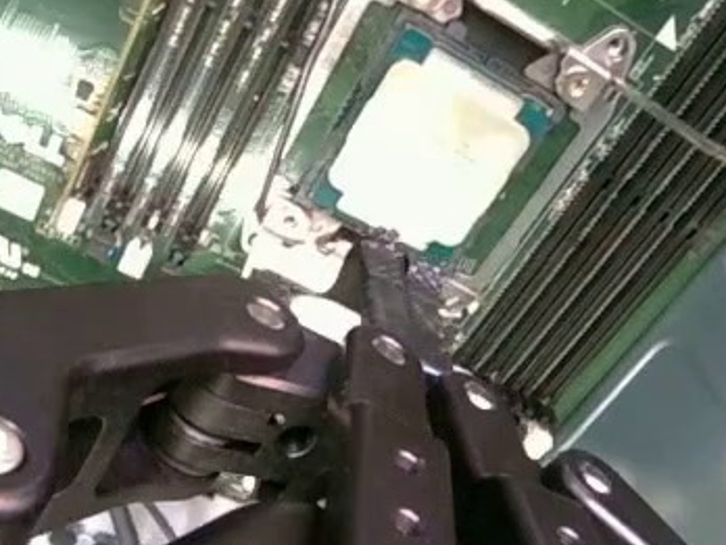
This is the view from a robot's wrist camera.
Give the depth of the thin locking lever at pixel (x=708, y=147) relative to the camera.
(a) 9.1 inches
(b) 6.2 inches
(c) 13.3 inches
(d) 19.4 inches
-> a
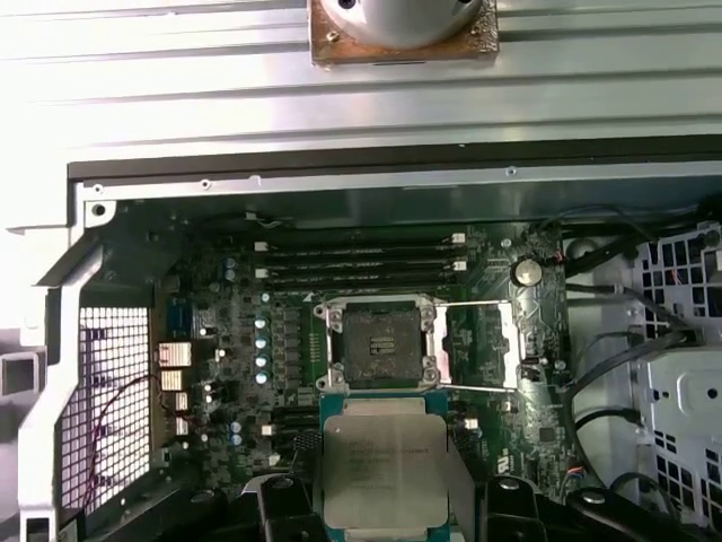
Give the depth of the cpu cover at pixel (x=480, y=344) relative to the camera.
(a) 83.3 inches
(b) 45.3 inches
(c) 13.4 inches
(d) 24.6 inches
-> c
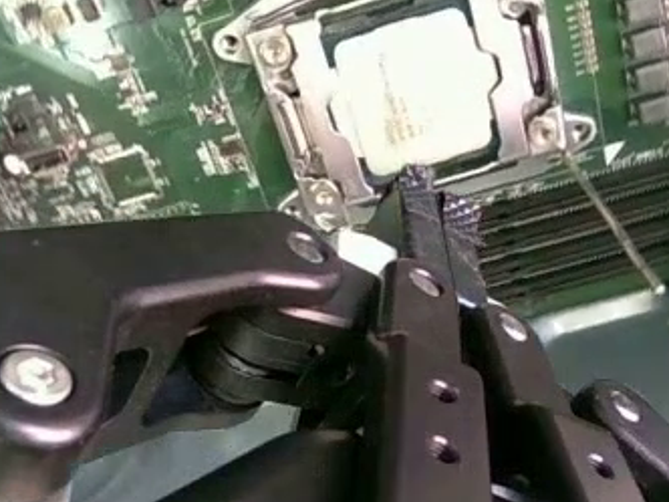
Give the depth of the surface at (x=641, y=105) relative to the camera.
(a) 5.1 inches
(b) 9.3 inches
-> b
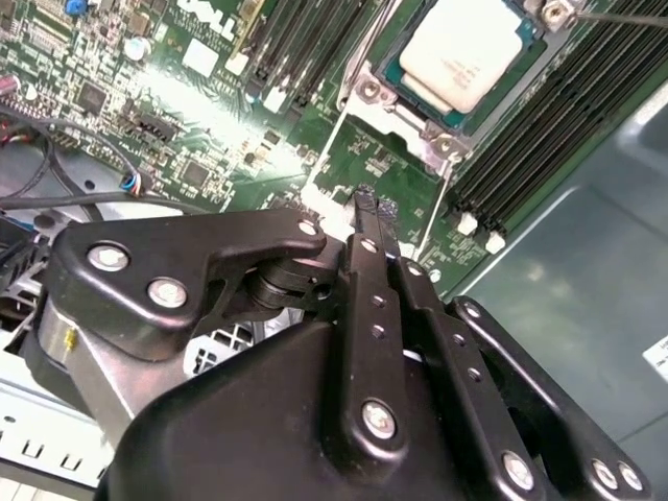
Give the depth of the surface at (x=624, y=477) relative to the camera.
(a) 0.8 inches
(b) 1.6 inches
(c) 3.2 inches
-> c
